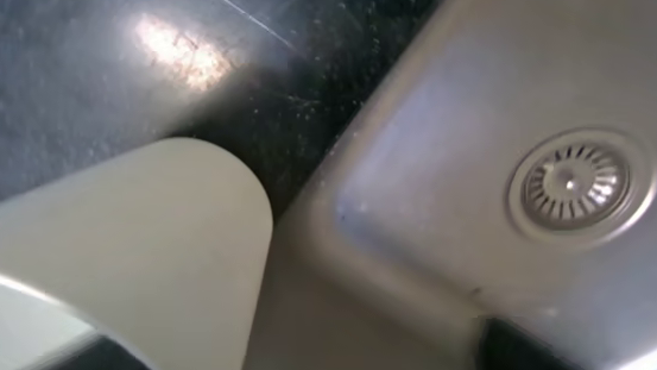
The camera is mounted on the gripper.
**Question:** Point column 176, row 8 is how far from the camera, in cm? Roughly is fine. Tell me briefly.
**Answer:** Roughly 11cm.

**Question:** Estimate the distance that separates point column 90, row 77 and point column 295, row 136. Measure in cm. Roughly is fine. Answer in a sentence.
**Answer:** I get 7cm.

**Question:** I'd like the distance from the camera to point column 245, row 19. Measure in cm. Roughly is fine. Tell me briefly.
**Answer:** 11cm or so.

**Question:** How far does point column 201, row 158 lie from the point of view of this shot, in cm? Roughly is fine. Tell me briefly.
**Answer:** 12cm, roughly.

